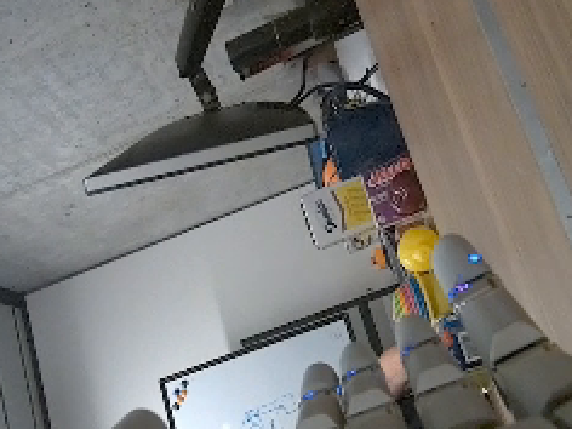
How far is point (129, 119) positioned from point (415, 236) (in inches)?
45.89

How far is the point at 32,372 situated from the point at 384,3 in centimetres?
222.8

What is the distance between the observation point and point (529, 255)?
327mm

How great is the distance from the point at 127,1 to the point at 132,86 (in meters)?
0.266

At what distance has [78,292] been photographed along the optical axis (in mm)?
2375

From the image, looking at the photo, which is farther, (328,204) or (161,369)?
(161,369)

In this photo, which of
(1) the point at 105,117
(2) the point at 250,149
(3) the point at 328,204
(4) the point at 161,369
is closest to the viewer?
(2) the point at 250,149

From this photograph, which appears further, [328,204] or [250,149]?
[328,204]

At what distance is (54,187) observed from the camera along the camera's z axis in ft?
5.900

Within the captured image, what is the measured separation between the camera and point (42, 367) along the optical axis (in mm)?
2280

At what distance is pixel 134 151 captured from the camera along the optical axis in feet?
2.864

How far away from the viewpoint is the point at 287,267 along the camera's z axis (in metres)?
2.294

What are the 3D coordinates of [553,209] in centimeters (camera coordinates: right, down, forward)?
(13.3, 0.0, 27.9)

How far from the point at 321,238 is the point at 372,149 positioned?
0.285 meters

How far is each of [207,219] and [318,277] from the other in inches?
21.56

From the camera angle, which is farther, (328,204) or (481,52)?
(328,204)

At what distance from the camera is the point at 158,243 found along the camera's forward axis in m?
2.399

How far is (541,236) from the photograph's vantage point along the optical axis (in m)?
0.300

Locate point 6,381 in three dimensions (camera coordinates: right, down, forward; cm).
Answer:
(-112.4, 61.5, 203.6)

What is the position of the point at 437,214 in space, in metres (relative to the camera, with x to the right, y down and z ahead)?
(0.147, 0.004, 0.541)

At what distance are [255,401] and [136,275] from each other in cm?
83.2

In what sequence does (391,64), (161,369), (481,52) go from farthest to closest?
(161,369) > (391,64) > (481,52)

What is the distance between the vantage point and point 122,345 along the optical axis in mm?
2268
